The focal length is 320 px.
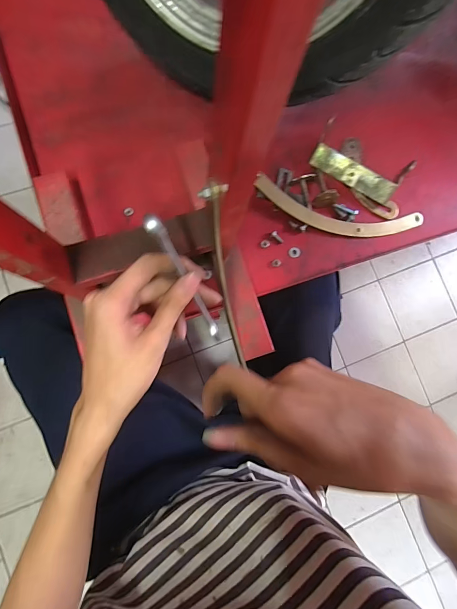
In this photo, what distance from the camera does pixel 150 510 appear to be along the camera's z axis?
1.460 ft

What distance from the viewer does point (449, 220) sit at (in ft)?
1.558

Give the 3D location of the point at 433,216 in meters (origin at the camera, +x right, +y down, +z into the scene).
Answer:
(0.305, -0.131, 0.471)

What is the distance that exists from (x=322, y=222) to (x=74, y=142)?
354 mm

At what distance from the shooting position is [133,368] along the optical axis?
0.225 meters

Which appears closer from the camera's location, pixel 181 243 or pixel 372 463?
pixel 372 463

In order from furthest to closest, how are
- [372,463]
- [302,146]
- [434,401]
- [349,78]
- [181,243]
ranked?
[434,401], [302,146], [349,78], [181,243], [372,463]

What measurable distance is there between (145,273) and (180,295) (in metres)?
0.030

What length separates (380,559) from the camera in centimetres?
87.1

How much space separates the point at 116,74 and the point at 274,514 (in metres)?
0.594

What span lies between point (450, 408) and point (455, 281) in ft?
1.303

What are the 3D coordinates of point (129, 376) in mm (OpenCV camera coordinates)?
(-71, 51, 226)

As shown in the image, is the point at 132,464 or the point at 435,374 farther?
the point at 435,374

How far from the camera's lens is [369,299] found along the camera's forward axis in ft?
3.209

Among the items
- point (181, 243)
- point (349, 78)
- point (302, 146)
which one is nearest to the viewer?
point (181, 243)

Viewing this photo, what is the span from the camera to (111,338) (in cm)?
22.0

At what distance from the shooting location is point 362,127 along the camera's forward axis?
1.651ft

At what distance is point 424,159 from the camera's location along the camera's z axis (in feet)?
1.593

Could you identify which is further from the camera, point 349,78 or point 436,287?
point 436,287

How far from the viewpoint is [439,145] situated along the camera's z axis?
49.1 cm

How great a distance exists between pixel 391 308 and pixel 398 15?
0.814 m

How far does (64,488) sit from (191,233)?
0.241 meters

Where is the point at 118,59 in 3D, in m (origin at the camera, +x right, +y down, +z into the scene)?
(-0.155, -0.347, 0.448)
